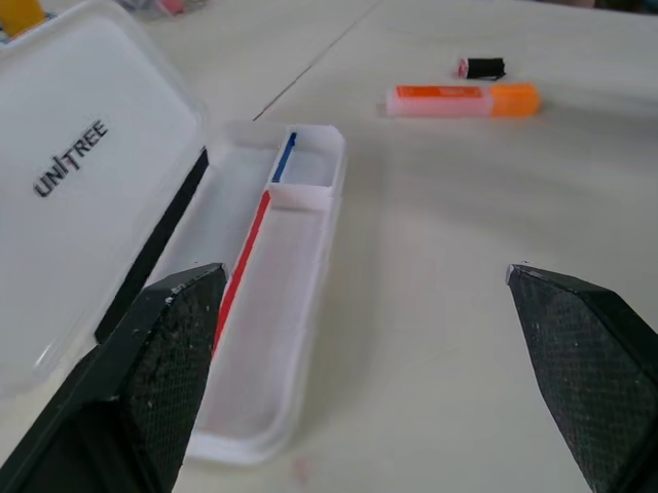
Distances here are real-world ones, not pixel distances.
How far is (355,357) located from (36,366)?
0.120 meters

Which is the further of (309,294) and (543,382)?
(309,294)

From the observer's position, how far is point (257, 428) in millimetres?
150

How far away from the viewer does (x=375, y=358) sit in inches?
6.94

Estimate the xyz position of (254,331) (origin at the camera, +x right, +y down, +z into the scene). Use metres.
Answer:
(-0.033, 0.037, 0.182)

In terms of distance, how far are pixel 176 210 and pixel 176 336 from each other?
0.161 metres

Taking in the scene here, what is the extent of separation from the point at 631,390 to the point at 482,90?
303mm

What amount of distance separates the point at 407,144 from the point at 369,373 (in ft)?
0.614

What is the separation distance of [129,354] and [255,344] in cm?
12.0

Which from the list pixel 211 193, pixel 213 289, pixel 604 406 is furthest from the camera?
pixel 211 193

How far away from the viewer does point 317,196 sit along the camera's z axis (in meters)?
0.231

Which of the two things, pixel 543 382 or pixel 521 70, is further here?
pixel 521 70

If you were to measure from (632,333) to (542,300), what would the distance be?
0.073 feet

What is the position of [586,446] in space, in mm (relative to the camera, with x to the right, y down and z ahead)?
(46, 36, 72)

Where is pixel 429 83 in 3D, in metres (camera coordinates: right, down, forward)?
(0.093, -0.152, 0.376)

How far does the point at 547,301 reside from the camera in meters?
0.085

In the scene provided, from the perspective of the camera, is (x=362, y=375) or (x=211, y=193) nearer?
(x=362, y=375)

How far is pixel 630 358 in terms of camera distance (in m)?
0.061

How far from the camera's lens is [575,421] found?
0.075m

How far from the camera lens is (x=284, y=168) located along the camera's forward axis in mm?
269

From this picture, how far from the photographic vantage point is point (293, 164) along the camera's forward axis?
0.276m

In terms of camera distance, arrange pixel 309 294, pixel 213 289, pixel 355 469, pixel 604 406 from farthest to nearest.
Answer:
pixel 309 294 → pixel 355 469 → pixel 213 289 → pixel 604 406

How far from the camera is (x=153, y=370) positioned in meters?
0.063
